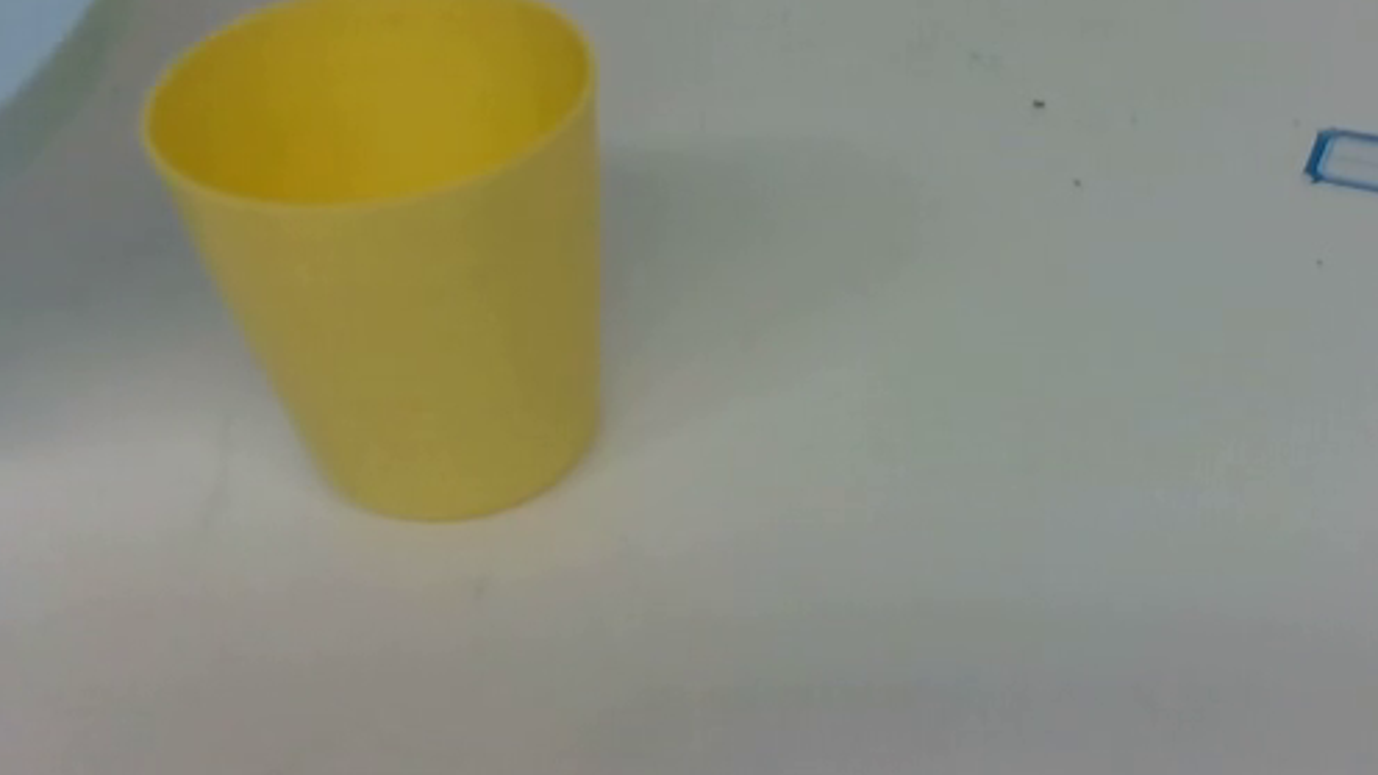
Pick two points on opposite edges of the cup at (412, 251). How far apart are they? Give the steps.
Real span ≈ 6.7 cm
Edge pixels: (198, 251), (598, 251)
Span in the image = 598 - 198 = 400 px
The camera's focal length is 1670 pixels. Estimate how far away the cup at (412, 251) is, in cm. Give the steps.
Distance = focal length * real span / span in the image = 1670 * 6.7 / 400 = 28.0 cm
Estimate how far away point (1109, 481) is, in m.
0.315
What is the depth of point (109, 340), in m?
0.361
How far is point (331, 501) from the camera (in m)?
0.322
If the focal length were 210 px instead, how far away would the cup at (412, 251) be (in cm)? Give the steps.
Distance = focal length * real span / span in the image = 210 * 6.7 / 400 = 3.5 cm
